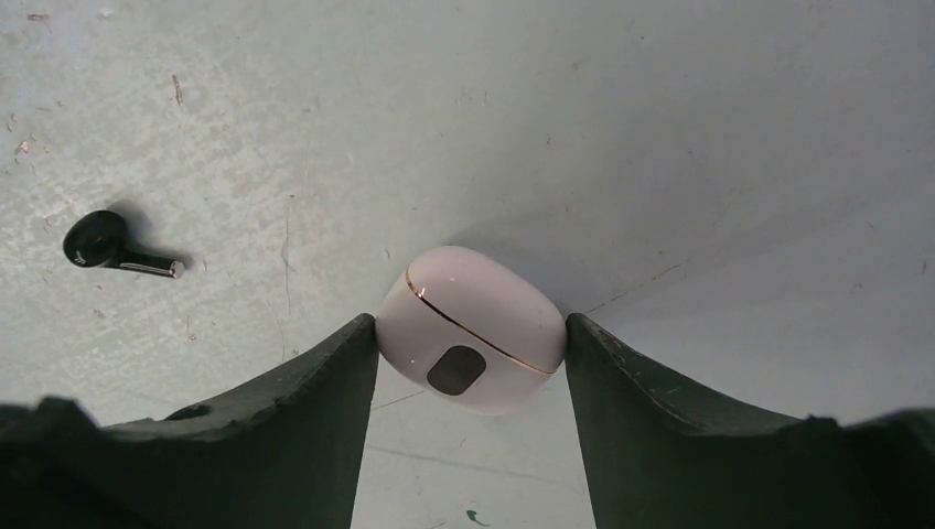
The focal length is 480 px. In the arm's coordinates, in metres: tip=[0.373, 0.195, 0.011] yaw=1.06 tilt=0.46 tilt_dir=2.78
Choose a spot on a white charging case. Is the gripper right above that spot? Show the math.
White charging case: pixel (472, 338)
Spot straight below the gripper: (469, 322)
Error right in the image ≈ 0.002 m
Error up in the image ≈ 0.006 m (measured parallel to the ground, though from here the point appears below the landing spot)
Image right, in the arm's axes = (cos(yaw), sin(yaw)) = (cos(1.06), sin(1.06)) = (0.489, 0.872)
Image up, in the arm's axes = (-sin(yaw), cos(yaw)) = (-0.872, 0.489)
Move = error right × image right + error up × image up = 0.002 × (0.489, 0.872) + 0.006 × (-0.872, 0.489) = (-0.004, 0.005) m
New position = tip + move = (0.373, 0.195) + (-0.004, 0.005) = (0.369, 0.200) m
Length of the move = √((-0.004)² + 0.005²) = 0.006 m
Lined up (within 0.02 m)? 0.006 < 0.02, so yes
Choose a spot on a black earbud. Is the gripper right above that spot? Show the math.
Black earbud: pixel (98, 234)
Spot straight below the gripper: (469, 322)
Error right in the image ≈ -0.112 m
Error up in the image ≈ 0.029 m
Image right, in the arm's axes = (cos(yaw), sin(yaw)) = (cos(1.06), sin(1.06)) = (0.489, 0.872)
Image up, in the arm's axes = (-sin(yaw), cos(yaw)) = (-0.872, 0.489)
Move = error right × image right + error up × image up = -0.112 × (0.489, 0.872) + 0.029 × (-0.872, 0.489) = (-0.080, -0.083) m
New position = tip + move = (0.373, 0.195) + (-0.080, -0.083) = (0.293, 0.112) m
Length of the move = √((-0.080)² + (-0.083)²) = 0.115 m
Lined up (within 0.02 m)? 0.115 ≥ 0.02, so no
